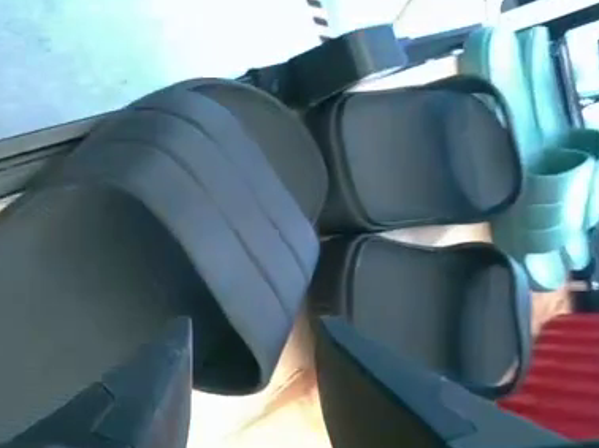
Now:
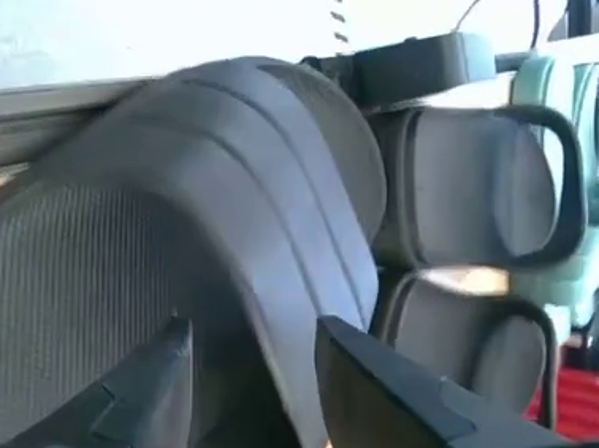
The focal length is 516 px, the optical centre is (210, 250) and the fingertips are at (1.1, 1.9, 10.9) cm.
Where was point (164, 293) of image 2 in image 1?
[142, 277]
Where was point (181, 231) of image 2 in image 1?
[148, 224]
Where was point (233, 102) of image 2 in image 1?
[171, 119]
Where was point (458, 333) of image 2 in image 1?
[427, 285]
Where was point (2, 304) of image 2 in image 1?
[18, 301]
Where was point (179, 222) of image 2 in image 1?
[146, 217]
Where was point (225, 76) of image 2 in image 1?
[165, 100]
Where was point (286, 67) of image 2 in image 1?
[217, 84]
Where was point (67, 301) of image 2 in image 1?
[70, 293]
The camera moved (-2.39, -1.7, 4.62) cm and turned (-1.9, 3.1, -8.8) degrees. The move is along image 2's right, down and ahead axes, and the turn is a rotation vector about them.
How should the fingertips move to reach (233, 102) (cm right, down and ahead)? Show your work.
Same point in image 1: (171, 119)
Lens distortion: small
With the camera's turn undone = (171, 119) rotated by (1.9, -3.1, 8.8) degrees = (165, 93)
Disparity in x = 165 − 233 = -68 px
Pixels from centre = 165 − 210 = -45 px
Depth = (focal length × move right − pixels from centre × move ahead) / disparity = (516 × (-2.39) − (-45) × 4.62) / (-68) = (-1233.24 − (-207.9)) / (-68) = -1025.34 / (-68) = 15.1 cm
Right of the camera = (x − centre x) × depth / focal length = (233 − 210) × 15.1 / 516 = 0.7 cm
Down from the camera = (y − centre y) × depth / focal length = (102 − 250) × 15.1 / 516 = -4.3 cm
Offset = (right, down, depth) − fingertips = (0.7, -4.3, 15.1) − (1.1, 1.9, 10.9) = (-0.4, -6.2, 4.2) cm
Between the fingers? no
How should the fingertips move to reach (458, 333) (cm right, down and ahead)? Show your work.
Same point in image 1: (427, 285)
Lens distortion: small
With the camera's turn undone = (427, 285) rotated by (1.9, -3.1, 8.8) degrees = (388, 297)
Disparity in x = 388 − 458 = -70 px
Pixels from centre = 388 − 210 = 178 px
Depth = (focal length × move right − pixels from centre × move ahead) / disparity = (516 × (-2.39) − 178 × 4.62) / (-70) = (-1233.24 − 822.36) / (-70) = -2055.6 / (-70) = 29.4 cm
Right of the camera = (x − centre x) × depth / focal length = (458 − 210) × 29.4 / 516 = 14.1 cm
Down from the camera = (y − centre y) × depth / focal length = (333 − 250) × 29.4 / 516 = 4.7 cm
Offset = (right, down, depth) − fingertips = (14.1, 4.7, 29.4) − (1.1, 1.9, 10.9) = (13.0, 2.8, 18.5) cm
Between the fingers? no
